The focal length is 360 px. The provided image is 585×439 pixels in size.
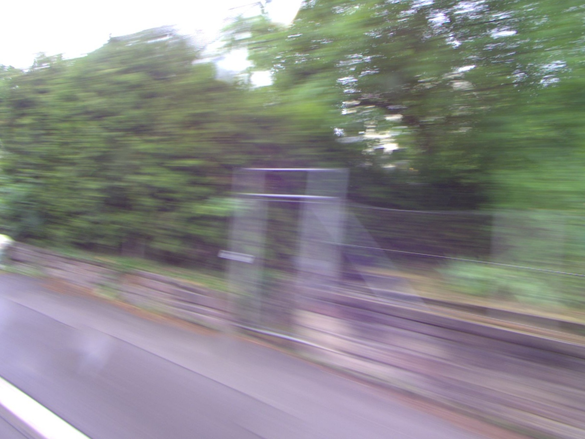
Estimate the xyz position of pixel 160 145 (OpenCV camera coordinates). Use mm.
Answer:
(-1924, -1044, 5329)

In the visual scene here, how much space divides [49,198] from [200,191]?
337 cm

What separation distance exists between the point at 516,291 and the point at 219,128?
5.10m

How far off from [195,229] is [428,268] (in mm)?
5995

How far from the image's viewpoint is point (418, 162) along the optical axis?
30.9ft

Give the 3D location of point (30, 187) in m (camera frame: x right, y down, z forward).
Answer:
(-4.85, -0.56, 6.77)

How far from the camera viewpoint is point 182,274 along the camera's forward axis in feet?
17.2

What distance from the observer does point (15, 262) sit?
23.6 feet

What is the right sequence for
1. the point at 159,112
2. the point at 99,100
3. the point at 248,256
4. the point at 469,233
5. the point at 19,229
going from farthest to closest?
the point at 469,233 → the point at 19,229 → the point at 99,100 → the point at 159,112 → the point at 248,256

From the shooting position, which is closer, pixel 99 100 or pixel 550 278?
pixel 550 278

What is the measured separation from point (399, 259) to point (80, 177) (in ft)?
23.0

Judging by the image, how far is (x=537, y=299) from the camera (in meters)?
5.06

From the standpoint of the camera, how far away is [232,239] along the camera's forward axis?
5.32 m

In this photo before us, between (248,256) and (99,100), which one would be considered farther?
(99,100)

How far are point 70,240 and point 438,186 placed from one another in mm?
8164

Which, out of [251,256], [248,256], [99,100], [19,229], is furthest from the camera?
[19,229]

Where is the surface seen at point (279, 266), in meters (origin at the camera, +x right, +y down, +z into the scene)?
(-0.22, 0.76, 6.04)

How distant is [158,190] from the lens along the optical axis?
5678mm

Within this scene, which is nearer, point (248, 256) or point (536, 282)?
point (248, 256)

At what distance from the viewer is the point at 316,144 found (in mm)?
6970

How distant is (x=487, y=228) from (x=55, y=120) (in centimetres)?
971

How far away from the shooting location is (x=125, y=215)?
18.9ft

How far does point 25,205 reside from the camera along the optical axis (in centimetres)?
712
